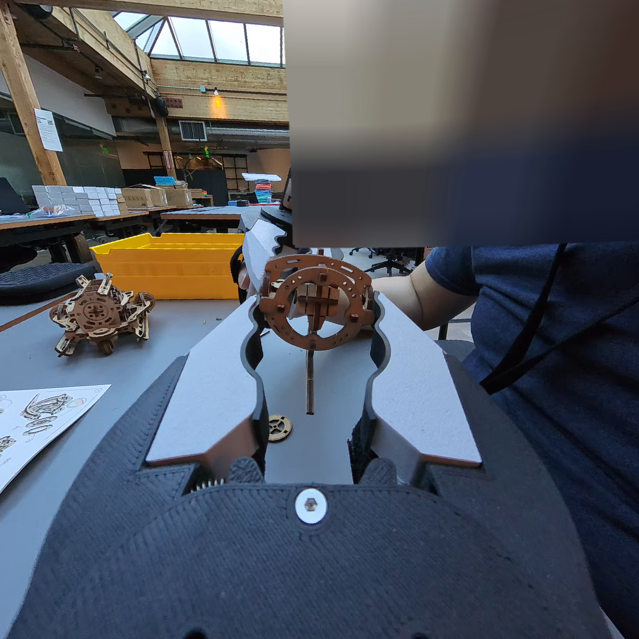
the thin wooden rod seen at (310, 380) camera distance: 5.9 inches
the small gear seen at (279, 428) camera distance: 9.4 inches
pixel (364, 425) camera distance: 3.0 inches
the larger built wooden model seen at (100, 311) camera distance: 13.3 inches
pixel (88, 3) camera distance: 117.8 inches
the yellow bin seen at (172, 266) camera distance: 19.4 inches
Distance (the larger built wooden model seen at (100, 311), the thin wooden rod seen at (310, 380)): 13.2 inches
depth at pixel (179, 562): 1.7 inches
